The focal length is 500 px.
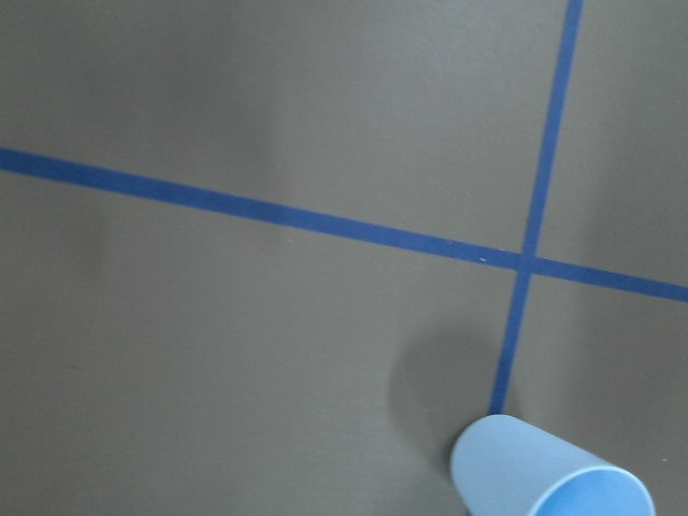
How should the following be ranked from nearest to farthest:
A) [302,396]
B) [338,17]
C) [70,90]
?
[70,90], [338,17], [302,396]

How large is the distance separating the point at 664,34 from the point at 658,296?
15.9 centimetres

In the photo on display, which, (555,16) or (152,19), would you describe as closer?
(152,19)

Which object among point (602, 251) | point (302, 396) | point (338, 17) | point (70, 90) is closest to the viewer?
point (70, 90)

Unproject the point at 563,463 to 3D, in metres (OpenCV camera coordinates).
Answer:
(0.100, 0.093, 0.227)

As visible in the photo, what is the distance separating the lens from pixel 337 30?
0.817 ft

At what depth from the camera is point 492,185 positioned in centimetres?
28.0

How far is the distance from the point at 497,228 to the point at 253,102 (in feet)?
0.491

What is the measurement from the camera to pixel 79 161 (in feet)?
0.752

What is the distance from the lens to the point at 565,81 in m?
0.283

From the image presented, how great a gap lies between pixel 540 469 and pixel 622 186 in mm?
176

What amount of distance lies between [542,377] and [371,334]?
0.115m

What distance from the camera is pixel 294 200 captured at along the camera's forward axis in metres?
0.255

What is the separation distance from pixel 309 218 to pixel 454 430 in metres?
0.152

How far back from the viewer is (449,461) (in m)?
0.296

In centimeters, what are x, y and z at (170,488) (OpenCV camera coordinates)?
(-9.0, 11.8, 25.8)

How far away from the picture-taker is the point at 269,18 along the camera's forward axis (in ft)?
0.790

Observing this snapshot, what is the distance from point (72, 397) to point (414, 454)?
18.5 centimetres

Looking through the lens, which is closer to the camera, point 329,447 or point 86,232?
point 86,232

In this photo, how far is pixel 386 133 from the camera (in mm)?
262

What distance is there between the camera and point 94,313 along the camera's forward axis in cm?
23.9

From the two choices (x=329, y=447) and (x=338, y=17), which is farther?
(x=329, y=447)

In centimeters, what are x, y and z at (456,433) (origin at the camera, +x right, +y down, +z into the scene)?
(6.6, 10.3, 29.5)
